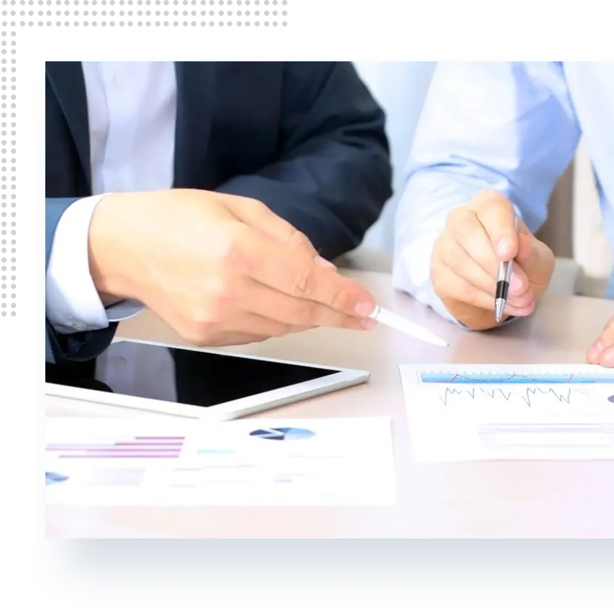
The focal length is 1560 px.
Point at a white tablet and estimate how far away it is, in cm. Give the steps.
Position in the image: (192, 379)
Opposite edges: (46, 376), (363, 382)
Size in pixels = √((363 - 46)² + (382 - 376)²) = 317 px
Physical size ≈ 23.3 cm
Distance from the camera = focal length · physical size / size in pixels = 1560 · 23.3 / 317 = 114.7 cm
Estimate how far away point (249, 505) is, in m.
0.92
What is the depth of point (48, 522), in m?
0.90
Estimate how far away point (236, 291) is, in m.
1.15
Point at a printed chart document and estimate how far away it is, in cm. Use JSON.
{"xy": [565, 414], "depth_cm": 109.2}
